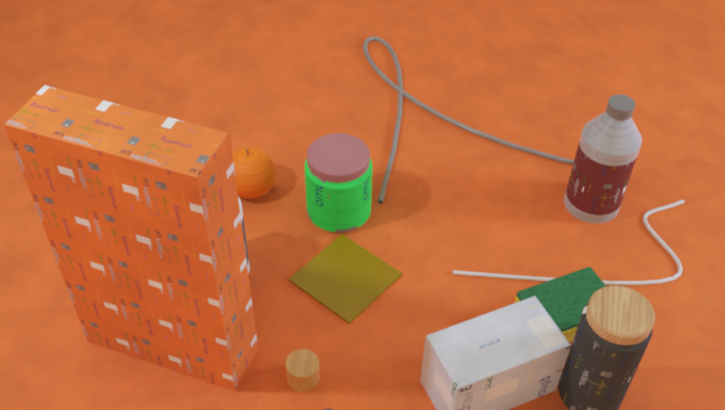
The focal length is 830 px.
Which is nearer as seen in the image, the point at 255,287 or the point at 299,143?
the point at 255,287

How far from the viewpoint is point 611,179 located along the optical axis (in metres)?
0.98

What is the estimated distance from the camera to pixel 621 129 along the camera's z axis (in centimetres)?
94.2

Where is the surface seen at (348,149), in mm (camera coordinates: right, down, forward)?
(-16, -65, 972)

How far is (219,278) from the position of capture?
0.73 metres

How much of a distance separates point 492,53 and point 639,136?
0.37 meters

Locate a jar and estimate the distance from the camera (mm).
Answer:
(606,349), 752 mm

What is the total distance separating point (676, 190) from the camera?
1074 mm

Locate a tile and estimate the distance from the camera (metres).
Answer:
(345, 278), 0.960 metres

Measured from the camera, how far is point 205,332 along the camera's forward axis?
795mm

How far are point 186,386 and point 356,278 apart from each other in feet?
0.74

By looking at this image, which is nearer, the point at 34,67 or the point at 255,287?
the point at 255,287

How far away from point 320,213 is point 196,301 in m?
0.26

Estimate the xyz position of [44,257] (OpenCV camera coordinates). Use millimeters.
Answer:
(-375, 62, 979)

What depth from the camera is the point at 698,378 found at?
0.88 metres

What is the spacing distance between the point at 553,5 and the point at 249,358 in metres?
0.82

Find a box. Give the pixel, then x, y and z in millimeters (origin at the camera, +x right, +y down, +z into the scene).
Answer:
(142, 231), at (-189, 22, 713)

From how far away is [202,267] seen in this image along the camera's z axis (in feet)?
2.36

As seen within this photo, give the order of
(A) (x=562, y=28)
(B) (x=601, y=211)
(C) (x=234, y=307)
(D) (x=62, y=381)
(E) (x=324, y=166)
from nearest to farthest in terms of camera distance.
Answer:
1. (C) (x=234, y=307)
2. (D) (x=62, y=381)
3. (E) (x=324, y=166)
4. (B) (x=601, y=211)
5. (A) (x=562, y=28)

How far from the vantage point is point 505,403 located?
83.4 centimetres
